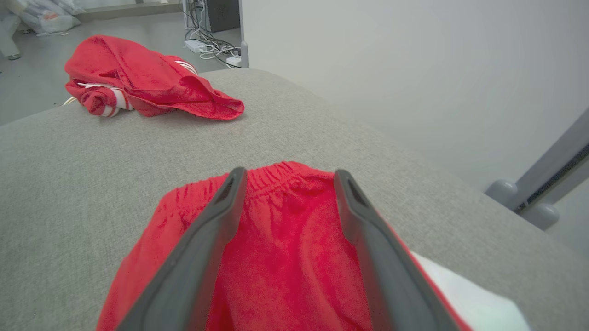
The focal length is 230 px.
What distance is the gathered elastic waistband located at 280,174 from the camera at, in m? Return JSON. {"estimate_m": 0.122}
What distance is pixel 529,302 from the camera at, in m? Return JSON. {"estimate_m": 0.137}
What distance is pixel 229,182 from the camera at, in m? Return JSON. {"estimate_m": 0.094}
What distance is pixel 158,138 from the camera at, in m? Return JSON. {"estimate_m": 0.235}
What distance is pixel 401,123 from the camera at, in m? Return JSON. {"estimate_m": 0.523}
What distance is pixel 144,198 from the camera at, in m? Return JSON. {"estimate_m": 0.176}
